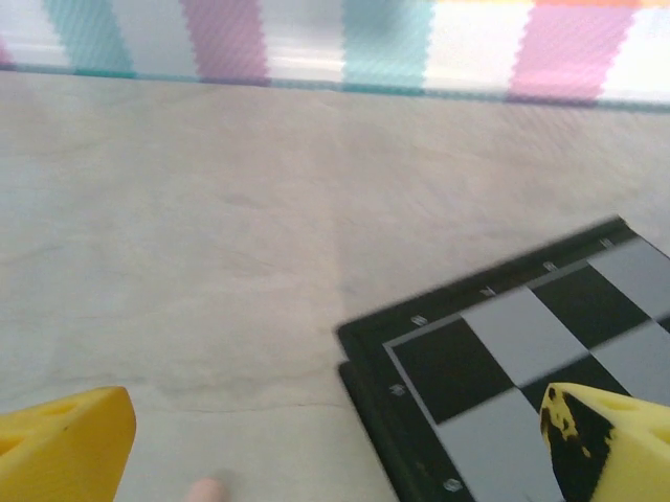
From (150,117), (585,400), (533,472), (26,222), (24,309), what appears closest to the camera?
(585,400)

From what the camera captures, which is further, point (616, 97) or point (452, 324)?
point (616, 97)

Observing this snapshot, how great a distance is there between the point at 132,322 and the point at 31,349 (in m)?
0.057

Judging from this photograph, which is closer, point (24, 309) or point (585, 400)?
point (585, 400)

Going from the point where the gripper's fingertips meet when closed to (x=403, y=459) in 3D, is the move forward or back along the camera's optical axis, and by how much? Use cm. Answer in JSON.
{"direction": "forward", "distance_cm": 6.0}

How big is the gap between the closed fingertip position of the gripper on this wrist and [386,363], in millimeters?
92

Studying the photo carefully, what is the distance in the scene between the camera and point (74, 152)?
0.373 metres

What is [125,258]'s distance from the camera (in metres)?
0.283

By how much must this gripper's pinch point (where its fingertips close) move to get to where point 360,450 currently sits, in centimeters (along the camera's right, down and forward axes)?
(1.3, 5.9, 10.2)

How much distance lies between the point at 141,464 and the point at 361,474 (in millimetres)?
104

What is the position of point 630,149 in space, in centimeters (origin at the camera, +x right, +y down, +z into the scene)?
(25.9, -8.9, 35.1)

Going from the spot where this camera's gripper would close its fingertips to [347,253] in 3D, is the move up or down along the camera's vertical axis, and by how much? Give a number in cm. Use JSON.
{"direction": "up", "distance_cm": 3.4}

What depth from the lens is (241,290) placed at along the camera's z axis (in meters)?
0.262

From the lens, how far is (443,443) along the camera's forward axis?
157mm

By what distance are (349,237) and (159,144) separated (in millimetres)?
211

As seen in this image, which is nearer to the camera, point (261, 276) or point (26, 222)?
point (261, 276)

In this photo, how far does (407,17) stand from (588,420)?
0.416 meters

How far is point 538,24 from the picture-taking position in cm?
38.1

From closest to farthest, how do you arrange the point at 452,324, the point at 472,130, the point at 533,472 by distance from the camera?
the point at 533,472 < the point at 452,324 < the point at 472,130

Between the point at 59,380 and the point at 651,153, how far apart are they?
0.465 meters

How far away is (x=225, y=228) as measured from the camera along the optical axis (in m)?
0.300

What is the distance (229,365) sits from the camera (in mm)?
227

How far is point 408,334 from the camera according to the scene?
190 mm

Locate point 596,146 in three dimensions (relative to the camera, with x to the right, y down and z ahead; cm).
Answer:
(23.2, -9.2, 35.5)

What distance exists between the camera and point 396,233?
0.291m

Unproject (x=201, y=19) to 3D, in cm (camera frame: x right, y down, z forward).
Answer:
(-13.9, -25.2, 44.1)

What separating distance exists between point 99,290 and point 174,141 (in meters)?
0.171
